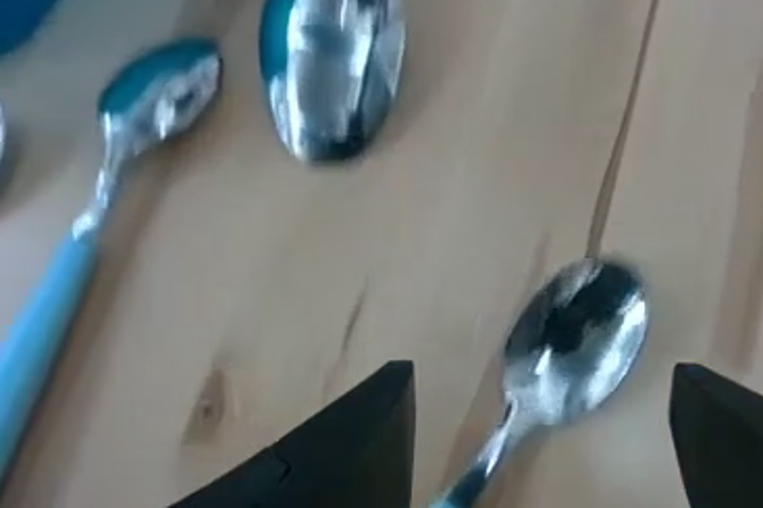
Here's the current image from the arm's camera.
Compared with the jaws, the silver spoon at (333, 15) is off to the left.
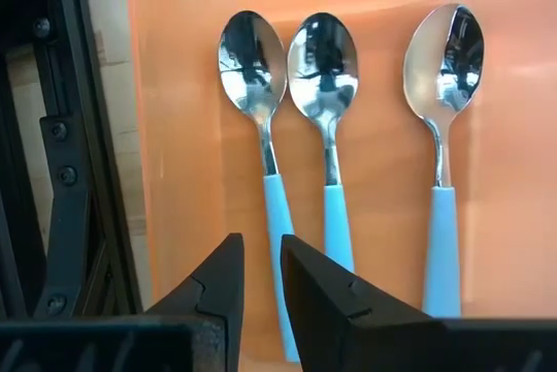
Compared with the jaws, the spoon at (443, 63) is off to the right.
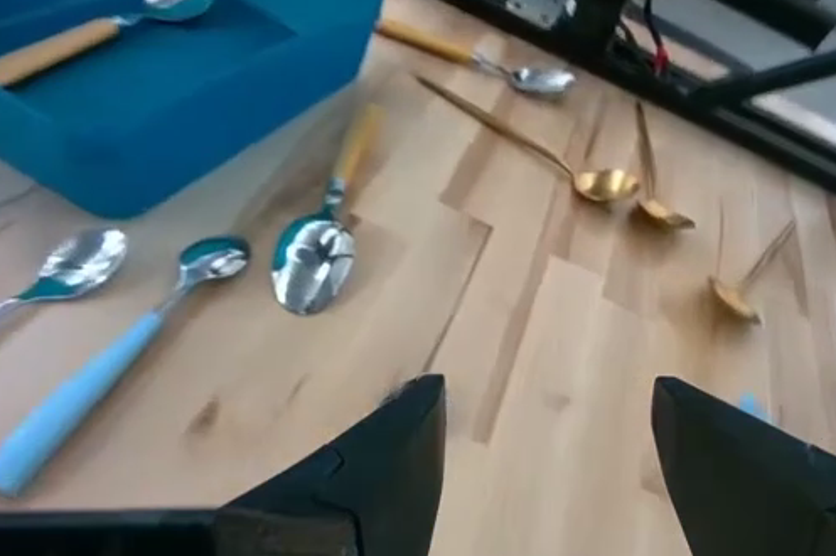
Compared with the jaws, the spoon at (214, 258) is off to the left.
